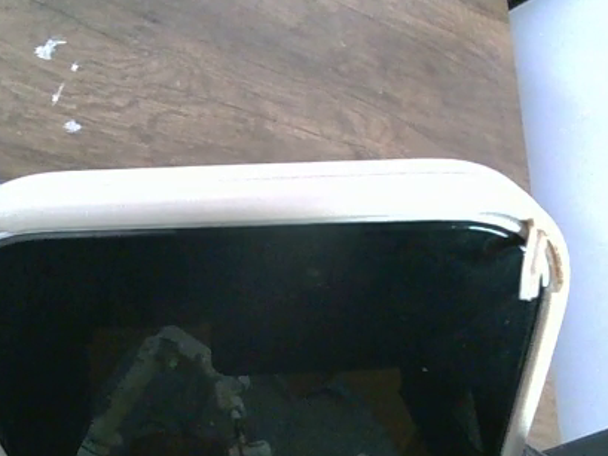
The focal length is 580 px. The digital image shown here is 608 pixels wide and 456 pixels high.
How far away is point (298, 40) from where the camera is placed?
0.46 metres

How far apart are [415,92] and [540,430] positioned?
1.089 feet

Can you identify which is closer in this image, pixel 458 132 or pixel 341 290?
pixel 341 290

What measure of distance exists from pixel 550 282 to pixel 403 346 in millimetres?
18

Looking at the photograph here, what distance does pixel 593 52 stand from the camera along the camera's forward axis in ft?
2.20

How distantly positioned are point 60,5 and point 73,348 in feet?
1.05

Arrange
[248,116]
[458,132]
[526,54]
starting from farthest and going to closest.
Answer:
[526,54]
[458,132]
[248,116]

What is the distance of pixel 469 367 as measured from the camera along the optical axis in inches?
2.91

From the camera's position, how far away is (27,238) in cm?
6.2

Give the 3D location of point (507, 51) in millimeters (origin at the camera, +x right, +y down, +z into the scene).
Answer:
(220, -191, 666)

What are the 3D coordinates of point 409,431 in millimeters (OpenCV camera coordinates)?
(14, 28, 79)

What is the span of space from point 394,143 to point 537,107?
291 mm

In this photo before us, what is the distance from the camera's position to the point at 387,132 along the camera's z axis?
49.9 centimetres

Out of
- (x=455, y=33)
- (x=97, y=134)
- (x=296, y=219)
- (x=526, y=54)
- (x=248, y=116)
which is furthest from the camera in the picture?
(x=526, y=54)

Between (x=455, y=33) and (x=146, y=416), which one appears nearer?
(x=146, y=416)

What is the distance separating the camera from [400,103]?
0.52 metres

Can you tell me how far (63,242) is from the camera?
0.06m

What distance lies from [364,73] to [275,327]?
45.2cm

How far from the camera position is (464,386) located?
7.5cm

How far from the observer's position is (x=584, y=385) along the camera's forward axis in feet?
2.00

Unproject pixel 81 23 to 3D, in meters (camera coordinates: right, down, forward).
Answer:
(-0.130, -0.120, 0.338)

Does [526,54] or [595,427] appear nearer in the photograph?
[595,427]
